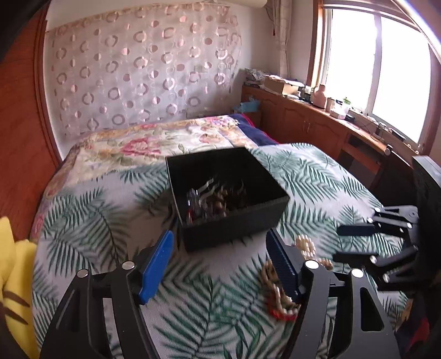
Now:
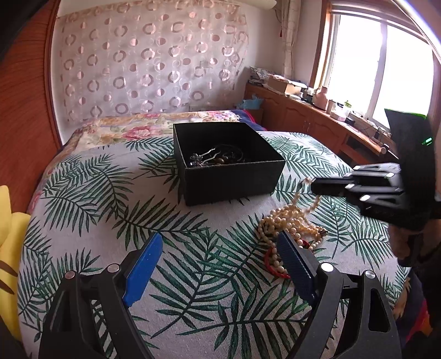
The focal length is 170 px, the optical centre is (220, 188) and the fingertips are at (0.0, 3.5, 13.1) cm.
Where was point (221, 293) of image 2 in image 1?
[226, 340]
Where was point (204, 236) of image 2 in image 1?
[207, 284]
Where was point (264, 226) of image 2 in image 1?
[268, 269]
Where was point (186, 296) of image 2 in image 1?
[193, 343]
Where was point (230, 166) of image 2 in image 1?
[229, 217]
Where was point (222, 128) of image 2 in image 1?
[219, 155]
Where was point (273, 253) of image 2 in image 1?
[277, 298]
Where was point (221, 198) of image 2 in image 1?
[223, 241]
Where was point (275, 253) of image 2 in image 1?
[278, 297]
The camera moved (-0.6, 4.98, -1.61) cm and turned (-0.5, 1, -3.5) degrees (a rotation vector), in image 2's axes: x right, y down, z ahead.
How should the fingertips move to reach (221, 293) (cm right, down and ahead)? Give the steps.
Same point in image 1: (226, 340)
Lens distortion: too large to triangulate
Estimated depth ≈ 13.3 cm
Right of the camera ≈ 0.1 cm
Down from the camera ≈ 9.6 cm
Offset = (right, down, depth) - fingertips = (0.1, 9.6, 13.3) - (0.0, 3.5, 13.1) = (0.1, 6.1, 0.2) cm
If I closed now, would that point be between the fingertips? no
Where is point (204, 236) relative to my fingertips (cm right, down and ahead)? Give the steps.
Same point in image 1: (207, 284)
Lens distortion: too large to triangulate
Estimated depth ≈ 17.9 cm
Right of the camera = (x - centre x) · depth / focal length = (204 - 220) · 17.9 / 170 = -1.7 cm
Down from the camera = (y - centre y) · depth / focal length = (236 - 188) · 17.9 / 170 = 5.1 cm
Offset = (right, down, depth) - fingertips = (-1.7, 5.1, 17.9) - (0.0, 3.5, 13.1) = (-1.7, 1.6, 4.8) cm
If I closed now, would that point be between the fingertips? no
